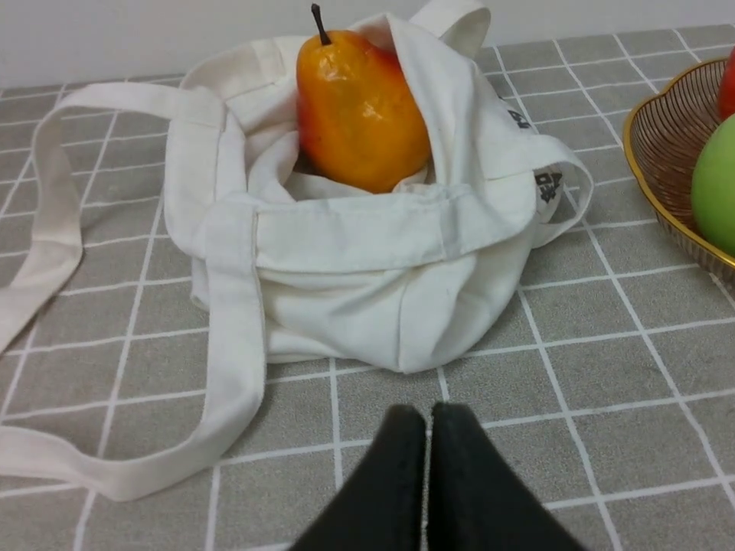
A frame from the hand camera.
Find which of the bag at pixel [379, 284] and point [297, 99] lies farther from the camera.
point [297, 99]
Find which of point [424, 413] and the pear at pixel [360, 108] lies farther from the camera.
pear at pixel [360, 108]
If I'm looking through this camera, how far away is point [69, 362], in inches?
12.9
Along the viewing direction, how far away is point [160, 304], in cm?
35.4
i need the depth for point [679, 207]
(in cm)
36.3
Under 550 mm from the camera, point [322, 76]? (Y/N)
Y
